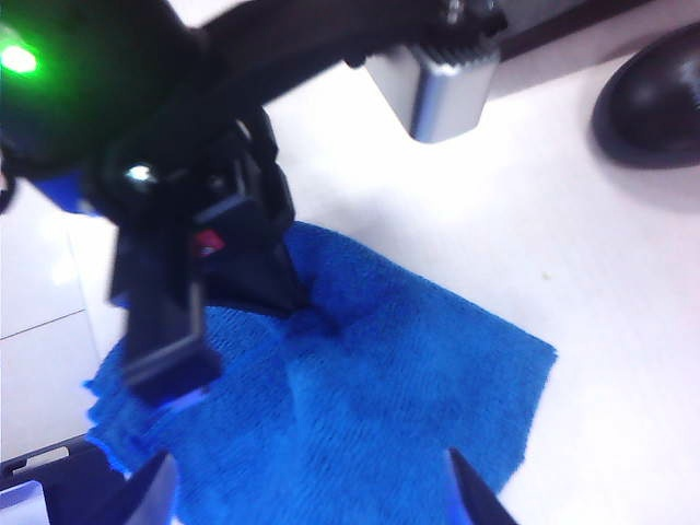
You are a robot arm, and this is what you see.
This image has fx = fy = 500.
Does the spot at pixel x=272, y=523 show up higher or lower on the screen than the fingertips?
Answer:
lower
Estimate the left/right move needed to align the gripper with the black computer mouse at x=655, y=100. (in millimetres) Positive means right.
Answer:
131
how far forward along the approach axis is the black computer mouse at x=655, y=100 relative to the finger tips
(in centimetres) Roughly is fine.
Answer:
15
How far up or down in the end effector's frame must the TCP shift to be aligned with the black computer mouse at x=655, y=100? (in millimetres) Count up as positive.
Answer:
30
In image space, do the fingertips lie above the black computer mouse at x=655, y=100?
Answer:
no
